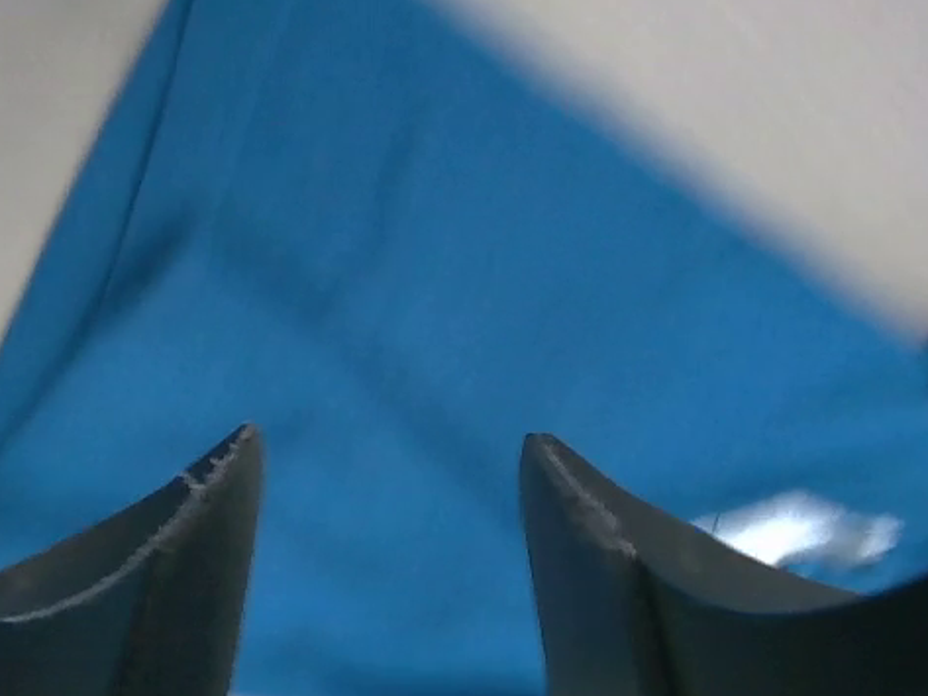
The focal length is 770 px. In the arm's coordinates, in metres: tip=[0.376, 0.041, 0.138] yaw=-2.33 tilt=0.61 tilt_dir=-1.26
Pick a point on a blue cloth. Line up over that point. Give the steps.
Blue cloth: pixel (340, 238)
Going straight down, the gripper lands at: (282, 286)
Error right in the picture ≈ 0.020 m
Error up in the picture ≈ 0.015 m
Picture right, in the arm's axes = (cos(yaw), sin(yaw)) = (cos(-2.33), sin(-2.33)) = (-0.688, -0.725)
Picture up, in the arm's axes = (-sin(yaw), cos(yaw)) = (0.725, -0.688)
Move = error right × picture right + error up × picture up = 0.020 × (-0.688, -0.725) + 0.015 × (0.725, -0.688) = (-0.003, -0.025) m
Target = tip + move = (0.376, 0.041) + (-0.003, -0.025) = (0.373, 0.016) m
Distance to move = √((-0.003)² + (-0.025)²) = 0.025 m
Lined up before the move (within 0.02 m)? 0.025 ≥ 0.02, so no
